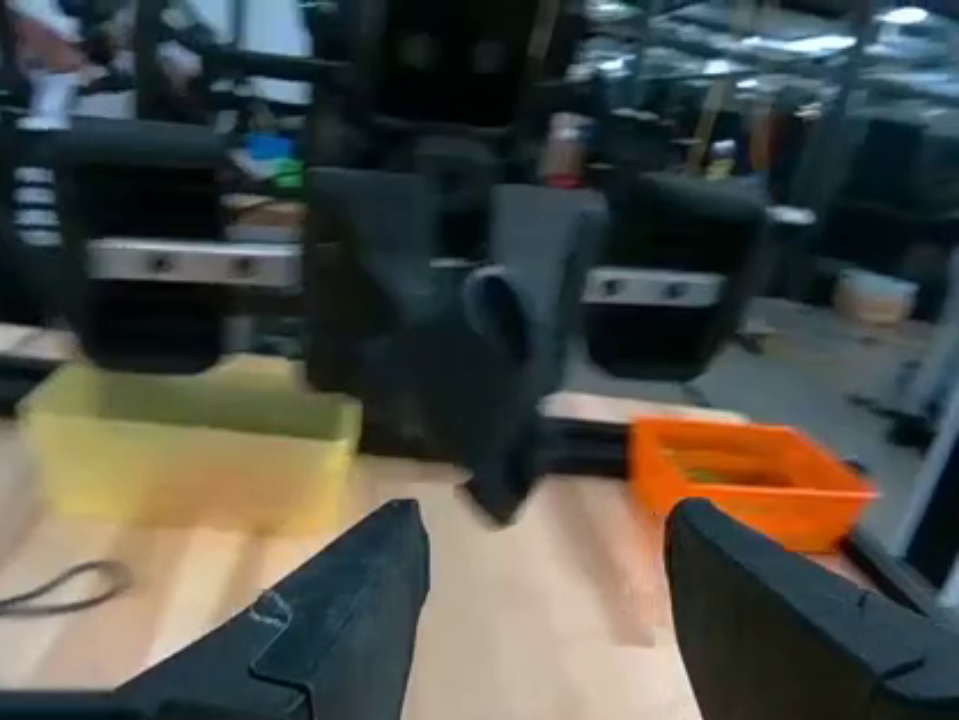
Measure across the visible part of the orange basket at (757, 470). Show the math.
True size ≈ 16.5 cm
Edges: (631, 453), (865, 505)
Apparent size = √((865 - 631)² + (505 - 453)²) = 240 px
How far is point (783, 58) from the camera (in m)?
4.35
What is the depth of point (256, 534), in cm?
45.6
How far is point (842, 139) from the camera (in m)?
4.53
